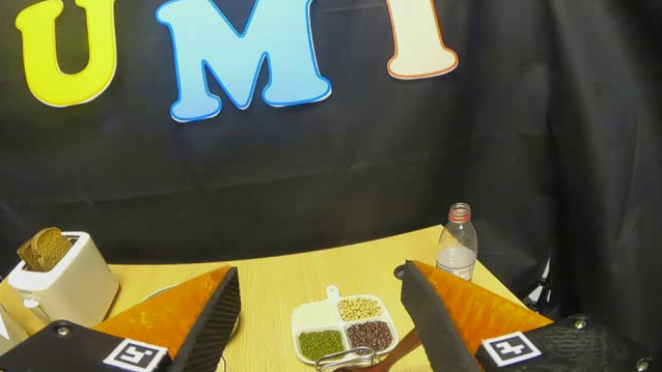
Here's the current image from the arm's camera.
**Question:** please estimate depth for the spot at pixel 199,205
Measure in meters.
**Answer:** 0.685 meters

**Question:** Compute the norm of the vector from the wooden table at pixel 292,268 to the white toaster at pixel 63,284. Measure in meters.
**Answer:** 0.431 meters

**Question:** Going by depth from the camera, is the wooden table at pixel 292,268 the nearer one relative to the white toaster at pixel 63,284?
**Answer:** No

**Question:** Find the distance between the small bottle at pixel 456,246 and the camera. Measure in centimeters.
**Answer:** 42.9 centimeters

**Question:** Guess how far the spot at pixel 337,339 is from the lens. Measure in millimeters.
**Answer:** 447 millimeters

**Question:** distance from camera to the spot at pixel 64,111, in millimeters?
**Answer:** 554 millimeters

